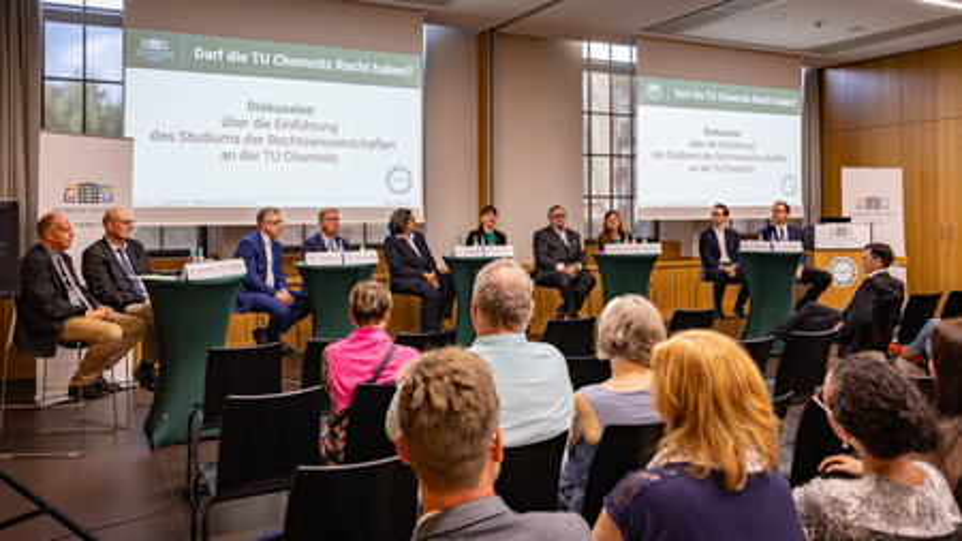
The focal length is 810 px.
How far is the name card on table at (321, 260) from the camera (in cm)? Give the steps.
Opposite edges: (303, 258), (343, 259)
True size ≈ 29.8 cm
Apparent size = √((343 - 303)² + (259 - 258)²) = 40 px
Distance from the camera = focal length × true size / apparent size = 810 × 29.8 / 40 = 603.5 cm
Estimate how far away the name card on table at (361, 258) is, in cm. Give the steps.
Opposite edges: (343, 257), (379, 256)
True size ≈ 27.6 cm
Apparent size = √((379 - 343)² + (257 - 256)²) = 36 px
Distance from the camera = focal length × true size / apparent size = 810 × 27.6 / 36 = 621.0 cm
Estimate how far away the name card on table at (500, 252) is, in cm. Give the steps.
Opposite edges: (483, 251), (514, 251)
True size ≈ 27.5 cm
Apparent size = 514 - 483 = 31 px
Distance from the camera = focal length × true size / apparent size = 810 × 27.5 / 31 = 718.5 cm
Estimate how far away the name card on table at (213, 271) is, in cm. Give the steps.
Opposite edges: (181, 273), (246, 266)
True size ≈ 36.2 cm
Apparent size = √((246 - 181)² + (273 - 266)²) = 65 px
Distance from the camera = focal length × true size / apparent size = 810 × 36.2 / 65 = 451.1 cm
